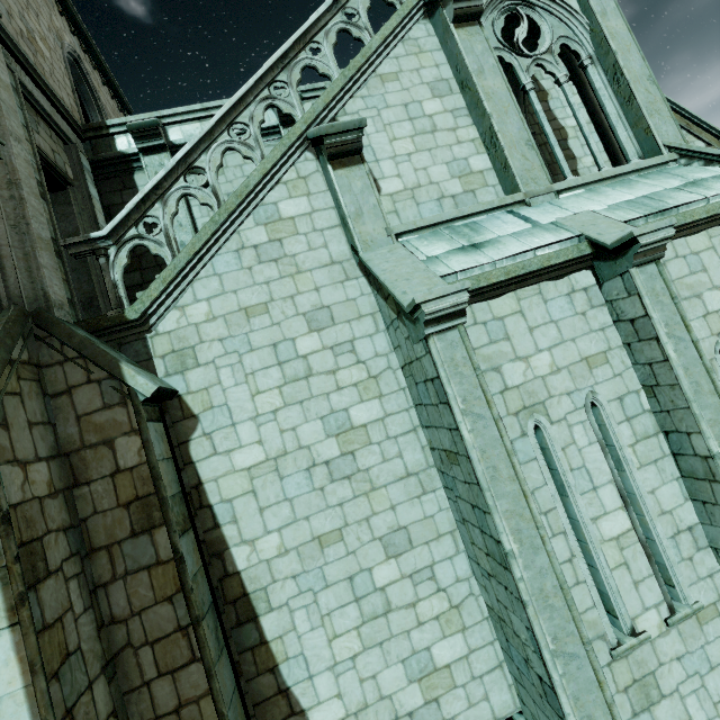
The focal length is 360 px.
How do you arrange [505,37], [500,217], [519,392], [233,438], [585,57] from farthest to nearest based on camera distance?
[505,37], [585,57], [500,217], [233,438], [519,392]

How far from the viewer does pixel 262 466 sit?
17.6 feet

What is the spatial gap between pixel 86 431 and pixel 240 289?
9.21ft

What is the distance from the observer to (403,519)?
5.50m

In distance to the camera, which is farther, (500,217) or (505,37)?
(505,37)

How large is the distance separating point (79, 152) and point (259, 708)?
419 inches

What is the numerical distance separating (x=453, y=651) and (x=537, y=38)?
488 inches

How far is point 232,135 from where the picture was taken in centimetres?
610

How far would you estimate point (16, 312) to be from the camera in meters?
4.32

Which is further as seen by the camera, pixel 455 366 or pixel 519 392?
pixel 519 392

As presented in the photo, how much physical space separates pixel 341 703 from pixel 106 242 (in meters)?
7.47

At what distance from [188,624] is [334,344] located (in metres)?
4.06

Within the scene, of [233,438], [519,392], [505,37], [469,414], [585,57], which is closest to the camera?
[469,414]

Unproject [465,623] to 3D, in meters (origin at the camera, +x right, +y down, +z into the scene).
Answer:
(1.57, 3.93, 5.36)

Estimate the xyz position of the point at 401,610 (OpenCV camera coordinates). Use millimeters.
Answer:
(601, 3661, 5266)

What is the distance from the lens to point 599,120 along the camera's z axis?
780cm

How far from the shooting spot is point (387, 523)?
545 cm

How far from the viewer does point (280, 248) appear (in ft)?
19.5

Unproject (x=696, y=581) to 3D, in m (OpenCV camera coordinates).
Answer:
(4.59, 3.01, 4.91)

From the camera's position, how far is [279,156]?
600 centimetres

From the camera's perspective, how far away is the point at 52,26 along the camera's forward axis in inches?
366

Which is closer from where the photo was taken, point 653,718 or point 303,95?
point 653,718

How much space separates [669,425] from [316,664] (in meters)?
5.96
